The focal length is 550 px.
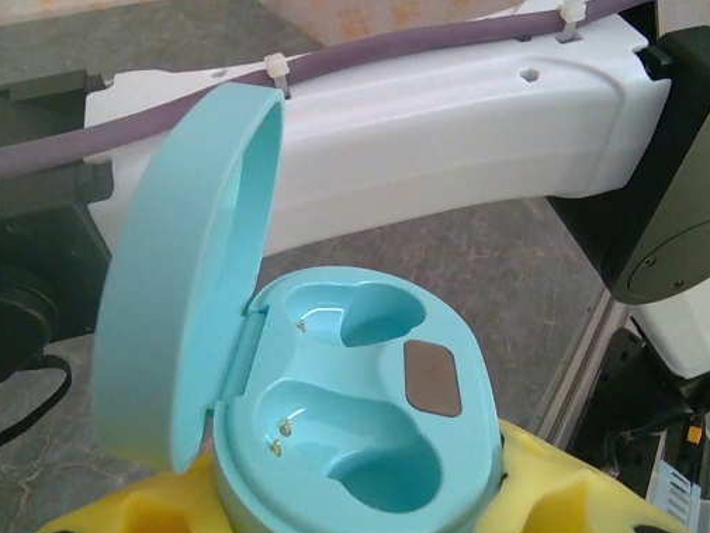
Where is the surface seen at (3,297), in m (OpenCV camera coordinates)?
(-0.094, 0.008, 0.146)

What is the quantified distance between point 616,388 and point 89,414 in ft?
1.454

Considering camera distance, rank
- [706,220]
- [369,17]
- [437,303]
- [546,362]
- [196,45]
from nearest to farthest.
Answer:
[437,303], [706,220], [546,362], [196,45], [369,17]

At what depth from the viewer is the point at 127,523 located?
0.066 metres

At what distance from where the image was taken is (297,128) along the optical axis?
15.7cm

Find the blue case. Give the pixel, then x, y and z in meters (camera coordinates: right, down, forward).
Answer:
(444, 518), at (0.010, 0.029, 0.063)

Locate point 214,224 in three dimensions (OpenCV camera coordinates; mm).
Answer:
(-16, -5, 61)

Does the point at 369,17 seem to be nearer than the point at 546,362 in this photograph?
No

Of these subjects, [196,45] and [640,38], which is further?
[196,45]

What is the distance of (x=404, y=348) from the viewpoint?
0.290 ft

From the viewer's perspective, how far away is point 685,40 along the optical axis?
0.167 metres

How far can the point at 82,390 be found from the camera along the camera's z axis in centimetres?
37.3

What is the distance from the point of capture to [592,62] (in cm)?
16.8

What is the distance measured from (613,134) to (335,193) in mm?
92

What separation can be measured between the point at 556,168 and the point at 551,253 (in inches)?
19.87

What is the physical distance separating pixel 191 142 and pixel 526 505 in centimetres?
5.8

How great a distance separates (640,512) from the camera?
6.5 centimetres

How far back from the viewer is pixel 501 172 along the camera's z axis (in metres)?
0.184
